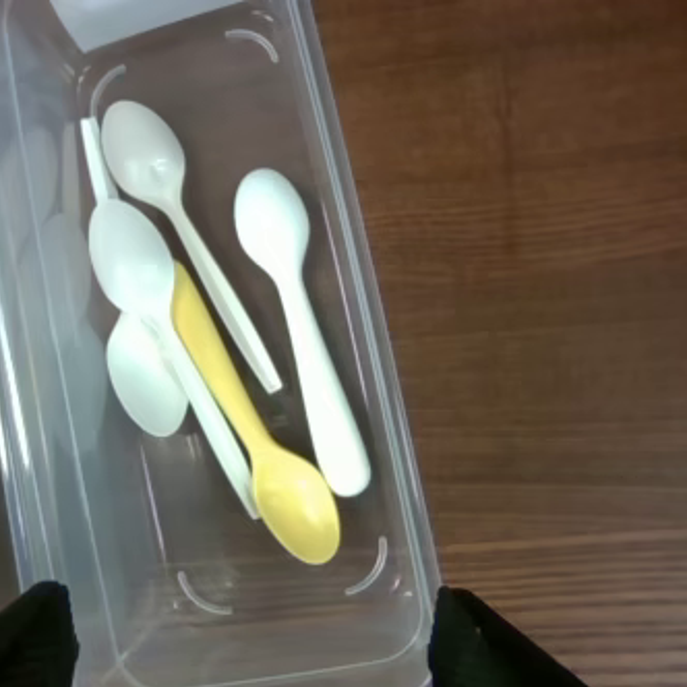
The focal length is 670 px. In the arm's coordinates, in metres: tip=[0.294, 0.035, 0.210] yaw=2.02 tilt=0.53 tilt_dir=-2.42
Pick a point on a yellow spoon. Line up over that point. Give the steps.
Yellow spoon: pixel (290, 493)
Spot straight below the gripper: (325, 486)
Offset right in the picture ~ -0.015 m
Offset up in the picture ~ -0.003 m
Picture right, in the arm's axes = (cos(yaw), sin(yaw)) = (cos(2.02), sin(2.02)) = (-0.434, 0.901)
Picture up, in the arm's axes = (-sin(yaw), cos(yaw)) = (-0.901, -0.434)
Move = offset right * picture right + offset up * picture up = -0.015 * (-0.434, 0.901) + (-0.003) * (-0.901, -0.434) = (0.009, -0.012) m
Goal = tip + move = (0.294, 0.035) + (0.009, -0.012) = (0.303, 0.023) m
Length of the move = sqrt(0.009**2 + (-0.012)**2) = 0.015 m
Lined up before the move (within 0.02 m)? 0.015 < 0.02, so yes
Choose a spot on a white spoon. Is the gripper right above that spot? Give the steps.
White spoon: pixel (267, 205)
Spot straight below the gripper: (325, 486)
Offset right in the picture ~ -0.026 m
Offset up in the picture ~ 0.127 m
Picture right, in the arm's axes = (cos(yaw), sin(yaw)) = (cos(2.02), sin(2.02)) = (-0.434, 0.901)
Picture up, in the arm's axes = (-sin(yaw), cos(yaw)) = (-0.901, -0.434)
Move = offset right * picture right + offset up * picture up = -0.026 * (-0.434, 0.901) + 0.127 * (-0.901, -0.434) = (-0.103, -0.079) m
Goal = tip + move = (0.294, 0.035) + (-0.103, -0.079) = (0.191, -0.044) m
Length of the move = sqrt((-0.103)**2 + (-0.079)**2) = 0.130 m
Lined up (within 0.02 m)? 0.130 >= 0.02, so no
